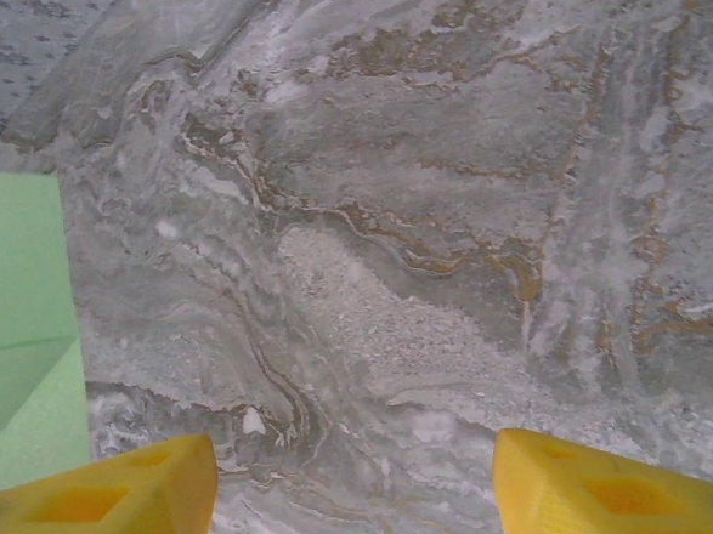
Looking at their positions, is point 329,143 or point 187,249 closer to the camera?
point 329,143

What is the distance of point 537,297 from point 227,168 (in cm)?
23.9

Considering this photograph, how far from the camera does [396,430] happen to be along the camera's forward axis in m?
0.24

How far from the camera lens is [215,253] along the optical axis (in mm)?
348

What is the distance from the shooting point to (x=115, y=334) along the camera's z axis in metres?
0.43

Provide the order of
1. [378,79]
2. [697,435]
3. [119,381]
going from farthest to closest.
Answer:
1. [119,381]
2. [378,79]
3. [697,435]

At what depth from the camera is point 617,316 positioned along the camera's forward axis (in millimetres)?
189

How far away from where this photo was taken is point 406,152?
10.08 inches

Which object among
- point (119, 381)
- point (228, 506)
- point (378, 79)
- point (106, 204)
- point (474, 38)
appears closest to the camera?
point (474, 38)

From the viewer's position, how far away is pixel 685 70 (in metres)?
0.18

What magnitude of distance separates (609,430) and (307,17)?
0.29 meters

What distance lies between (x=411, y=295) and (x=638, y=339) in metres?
0.10

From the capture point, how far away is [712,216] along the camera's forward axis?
17.4 cm

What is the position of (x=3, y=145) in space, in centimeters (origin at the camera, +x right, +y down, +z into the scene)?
(-50.1, -17.3, 66.2)

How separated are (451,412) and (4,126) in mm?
760

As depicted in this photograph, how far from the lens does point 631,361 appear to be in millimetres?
185

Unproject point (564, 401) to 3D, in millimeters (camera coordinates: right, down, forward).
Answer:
(87, 57, 199)

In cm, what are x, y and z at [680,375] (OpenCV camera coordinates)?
(12.0, 4.0, 17.5)

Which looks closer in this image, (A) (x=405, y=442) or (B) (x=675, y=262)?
(B) (x=675, y=262)

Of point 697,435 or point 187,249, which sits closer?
point 697,435

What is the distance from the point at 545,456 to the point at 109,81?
1.746ft

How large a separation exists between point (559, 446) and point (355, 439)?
194 mm

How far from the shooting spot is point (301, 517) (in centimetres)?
27.9
